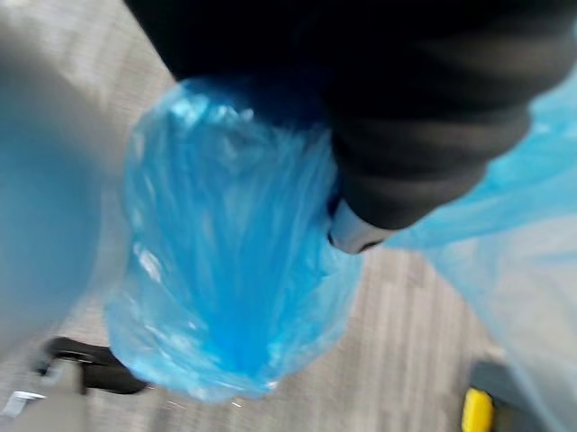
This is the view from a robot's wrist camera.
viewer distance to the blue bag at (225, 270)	10 cm
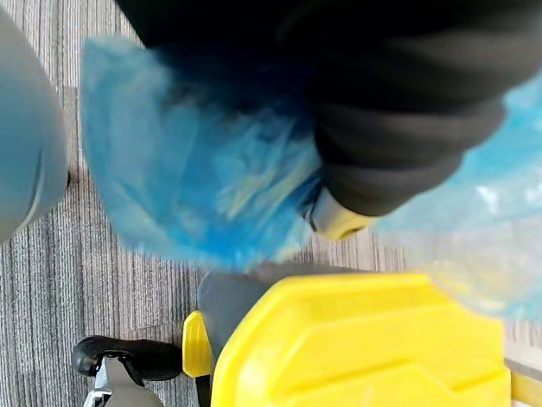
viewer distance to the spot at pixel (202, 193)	10 cm
